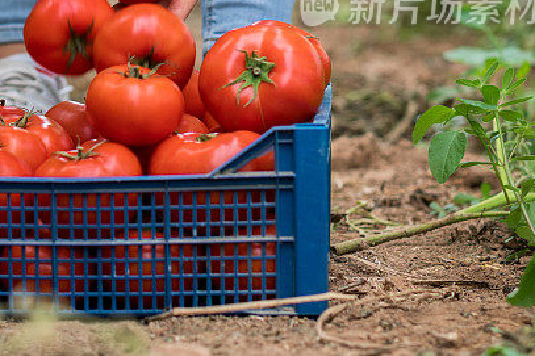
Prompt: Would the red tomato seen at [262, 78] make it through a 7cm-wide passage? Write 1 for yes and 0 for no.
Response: 0

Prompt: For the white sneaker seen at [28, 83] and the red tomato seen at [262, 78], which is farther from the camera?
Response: It would be the white sneaker.

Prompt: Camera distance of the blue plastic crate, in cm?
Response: It's 115.8cm away.

